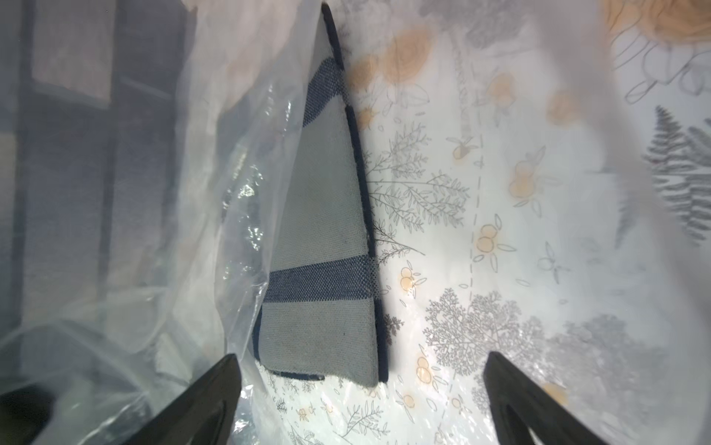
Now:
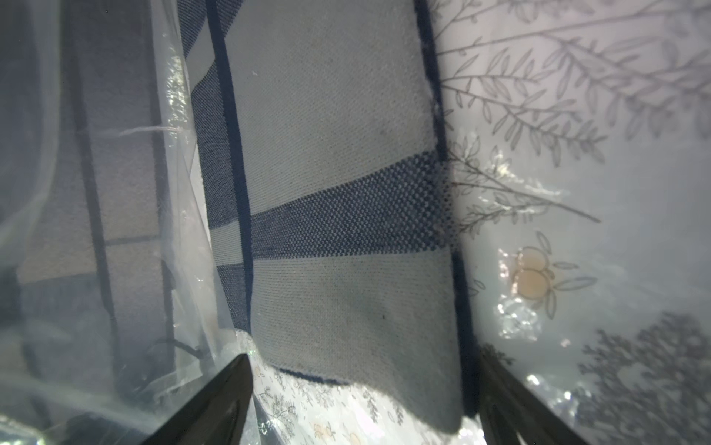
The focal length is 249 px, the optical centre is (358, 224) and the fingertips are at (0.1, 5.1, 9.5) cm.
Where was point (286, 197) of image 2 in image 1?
[290, 264]
